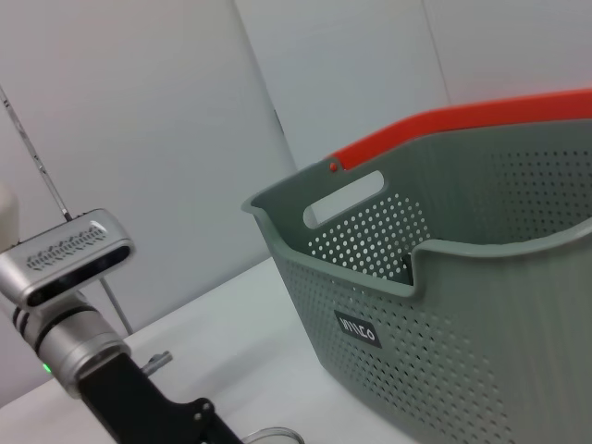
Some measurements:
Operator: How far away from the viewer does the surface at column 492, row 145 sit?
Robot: ~0.584 m.
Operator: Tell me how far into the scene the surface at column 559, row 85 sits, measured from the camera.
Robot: ~0.513 m.
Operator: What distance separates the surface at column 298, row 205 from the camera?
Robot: ~0.600 m.
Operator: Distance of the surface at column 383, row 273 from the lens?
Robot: ~0.660 m.
